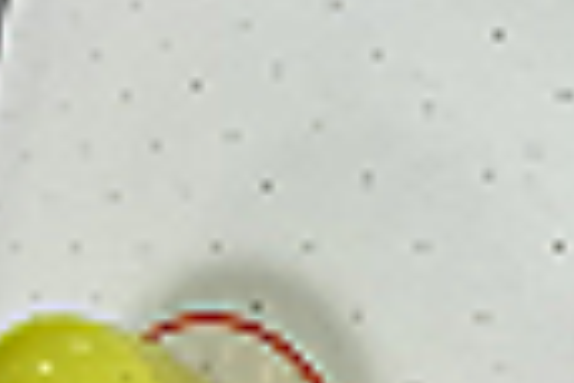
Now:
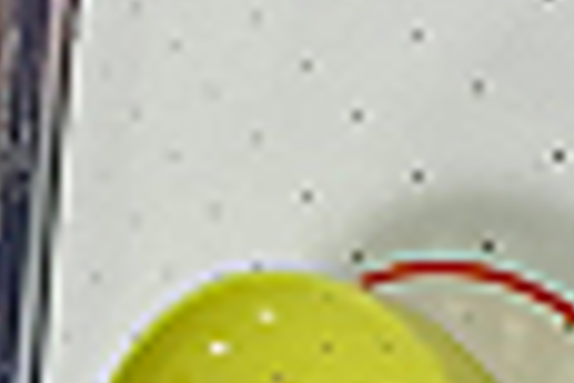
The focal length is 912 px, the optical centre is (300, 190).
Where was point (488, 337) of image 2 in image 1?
[247, 378]
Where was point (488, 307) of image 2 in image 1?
[249, 355]
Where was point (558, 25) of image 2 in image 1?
[322, 149]
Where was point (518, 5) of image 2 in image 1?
[300, 128]
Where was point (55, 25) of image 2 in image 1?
out of view
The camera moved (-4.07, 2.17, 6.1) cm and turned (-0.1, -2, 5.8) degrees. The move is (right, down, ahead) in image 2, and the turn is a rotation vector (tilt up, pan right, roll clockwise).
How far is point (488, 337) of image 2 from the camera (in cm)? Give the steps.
In image 1: (247, 378)
Lens distortion: small
Corrected for the turn = (247, 378) rotated by (0.1, 2, -5.8) degrees = (298, 379)
Parallax in x = 298 − 488 = -190 px
Pixels from centre = 298 − 300 = -2 px
Depth = (focal length × move right − pixels from centre × move ahead) / parallax = (912 × (-4.07) − (-2) × 6.1) / (-190) = (-3711.84 − (-12.2)) / (-190) = -3699.64 / (-190) = 19.5 cm
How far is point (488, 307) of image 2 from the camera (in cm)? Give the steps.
In image 1: (249, 355)
Lens distortion: small
Corrected for the turn = (249, 355) rotated by (0.1, 2, -5.8) degrees = (298, 356)
Parallax in x = 298 − 488 = -190 px
Pixels from centre = 298 − 300 = -2 px
Depth = (focal length × move right − pixels from centre × move ahead) / parallax = (912 × (-4.07) − (-2) × 6.1) / (-190) = (-3711.84 − (-12.2)) / (-190) = -3699.64 / (-190) = 19.5 cm
